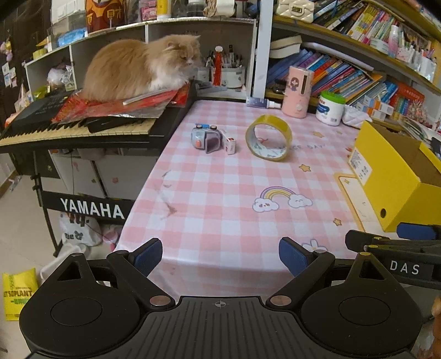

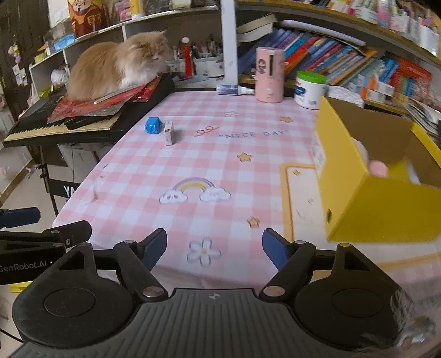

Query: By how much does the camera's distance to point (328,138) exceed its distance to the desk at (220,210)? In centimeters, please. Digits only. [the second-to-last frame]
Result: 20.8
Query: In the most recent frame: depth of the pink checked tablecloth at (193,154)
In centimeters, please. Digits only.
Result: 37.6
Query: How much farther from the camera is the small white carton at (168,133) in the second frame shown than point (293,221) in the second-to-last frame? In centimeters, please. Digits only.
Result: 10.1
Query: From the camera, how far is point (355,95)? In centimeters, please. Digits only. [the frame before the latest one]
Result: 63.9
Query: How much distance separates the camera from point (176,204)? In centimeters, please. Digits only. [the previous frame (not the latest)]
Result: 30.0
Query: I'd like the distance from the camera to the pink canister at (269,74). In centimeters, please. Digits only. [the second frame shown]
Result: 48.8
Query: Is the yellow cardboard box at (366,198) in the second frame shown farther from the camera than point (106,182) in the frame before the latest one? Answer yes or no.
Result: no
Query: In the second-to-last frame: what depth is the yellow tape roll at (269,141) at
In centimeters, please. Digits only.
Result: 45.8
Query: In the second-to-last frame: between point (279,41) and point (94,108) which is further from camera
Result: point (279,41)
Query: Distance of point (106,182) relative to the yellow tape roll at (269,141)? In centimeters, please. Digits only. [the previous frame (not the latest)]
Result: 97.0
